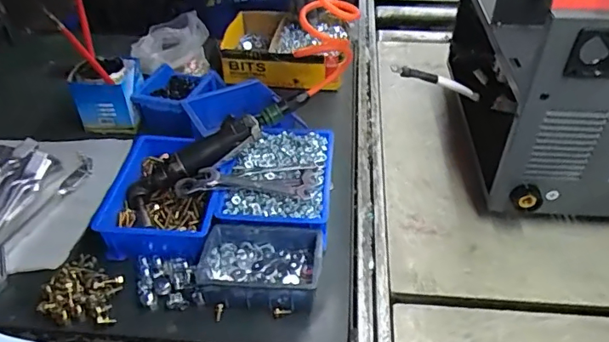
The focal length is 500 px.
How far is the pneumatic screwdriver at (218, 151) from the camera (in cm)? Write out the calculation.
Edge pixels: (136, 225), (303, 92)
Actual size parallel to the image plane ≈ 30.3 cm
Apparent size = √((303 - 136)² + (225 - 92)²) = 213 px
Depth = focal length · actual size / apparent size = 500 · 30.3 / 213 = 71.1 cm
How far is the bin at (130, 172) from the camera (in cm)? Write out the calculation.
Edge pixels: (92, 218), (212, 218)
Actual size parallel to the image plane ≈ 17.1 cm
Apparent size = 212 - 92 = 120 px
Depth = focal length · actual size / apparent size = 500 · 17.1 / 120 = 71.2 cm
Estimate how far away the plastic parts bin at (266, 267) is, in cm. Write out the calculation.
Edge pixels: (197, 263), (321, 273)
Actual size parallel to the image plane ≈ 15.4 cm
Apparent size = √((321 - 197)² + (273 - 263)²) = 124 px
Depth = focal length · actual size / apparent size = 500 · 15.4 / 124 = 62.1 cm
